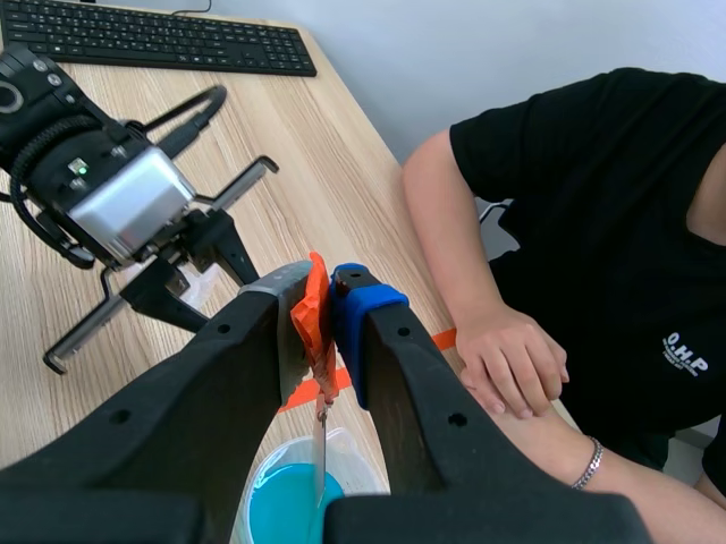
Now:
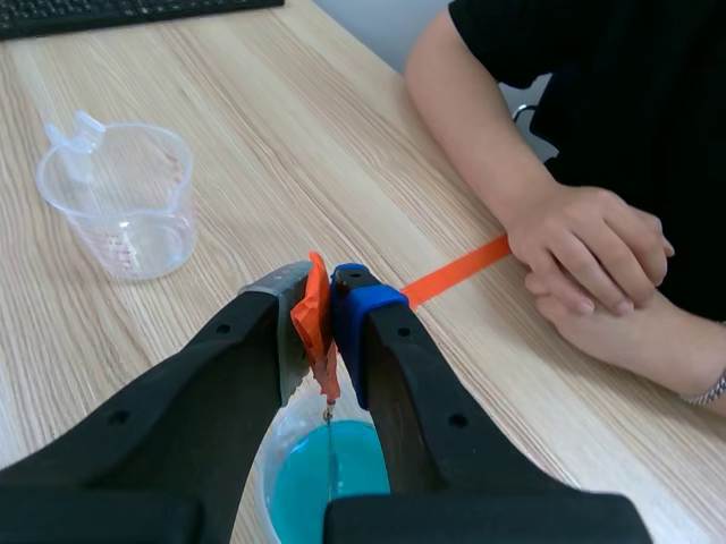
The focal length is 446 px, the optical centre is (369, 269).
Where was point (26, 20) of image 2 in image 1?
[93, 48]
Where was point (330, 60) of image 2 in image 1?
[345, 140]
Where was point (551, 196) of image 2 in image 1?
[494, 315]
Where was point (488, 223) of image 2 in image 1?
[443, 319]
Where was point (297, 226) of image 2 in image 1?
hidden
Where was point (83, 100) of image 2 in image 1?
hidden
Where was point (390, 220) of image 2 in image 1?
hidden
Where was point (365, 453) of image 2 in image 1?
[317, 491]
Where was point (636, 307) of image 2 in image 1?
[534, 415]
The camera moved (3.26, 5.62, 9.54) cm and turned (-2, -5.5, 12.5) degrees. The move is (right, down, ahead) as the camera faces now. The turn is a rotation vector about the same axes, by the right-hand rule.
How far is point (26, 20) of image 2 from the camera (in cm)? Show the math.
In image 1: (93, 48)
Lens distortion: small
Corrected for the turn = (93, 48) rotated by (2, 5.5, -12.5) degrees = (105, 100)
Disparity in y = 100 - 20 = 80 px
Pixels from centre = 100 - 269 = -169 px
Depth = (focal length * move down - pixels from centre * move ahead) / disparity = (446 * 5.62 - (-169) * 9.54) / 80 = (2506.52 - (-1612.26)) / 80 = 4118.78 / 80 = 51.5 cm
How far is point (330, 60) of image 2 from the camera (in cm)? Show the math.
In image 1: (345, 140)
Lens distortion: small
Corrected for the turn = (345, 140) rotated by (2, 5.5, -12.5) degrees = (358, 127)
Disparity in y = 127 - 60 = 67 px
Pixels from centre = 127 - 269 = -142 px
Depth = (focal length * move down - pixels from centre * move ahead) / disparity = (446 * 5.62 - (-142) * 9.54) / 67 = (2506.52 - (-1354.68)) / 67 = 3861.2 / 67 = 57.6 cm
